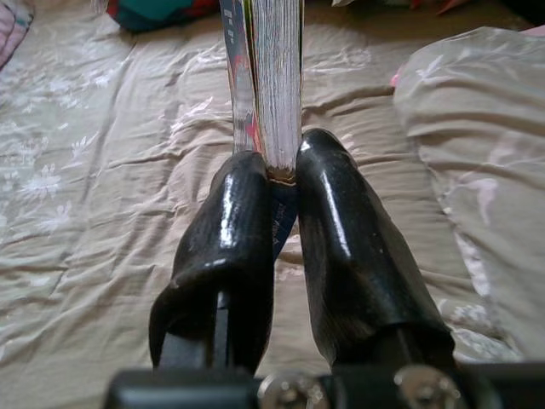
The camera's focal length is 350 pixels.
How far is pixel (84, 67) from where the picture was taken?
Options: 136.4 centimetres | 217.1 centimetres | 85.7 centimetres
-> 85.7 centimetres
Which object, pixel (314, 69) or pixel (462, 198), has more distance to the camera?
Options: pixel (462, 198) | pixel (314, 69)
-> pixel (314, 69)
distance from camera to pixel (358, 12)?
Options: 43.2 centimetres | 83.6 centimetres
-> 83.6 centimetres
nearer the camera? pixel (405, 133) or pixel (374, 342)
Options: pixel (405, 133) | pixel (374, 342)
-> pixel (374, 342)
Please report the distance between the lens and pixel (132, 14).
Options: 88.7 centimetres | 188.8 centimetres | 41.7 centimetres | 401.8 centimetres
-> 88.7 centimetres
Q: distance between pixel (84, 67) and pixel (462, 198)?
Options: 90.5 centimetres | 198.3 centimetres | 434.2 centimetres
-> 90.5 centimetres
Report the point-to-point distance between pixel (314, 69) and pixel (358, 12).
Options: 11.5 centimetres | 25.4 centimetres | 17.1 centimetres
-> 25.4 centimetres
